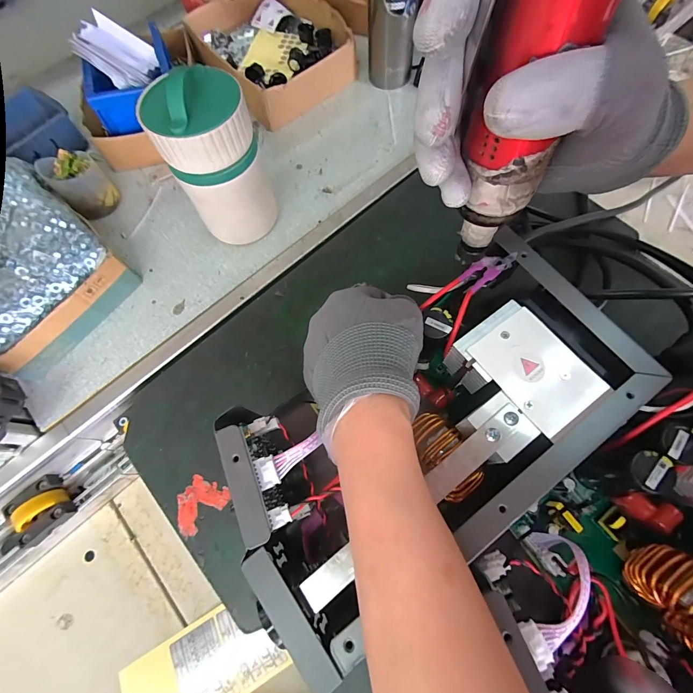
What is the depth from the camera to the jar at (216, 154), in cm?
36.8
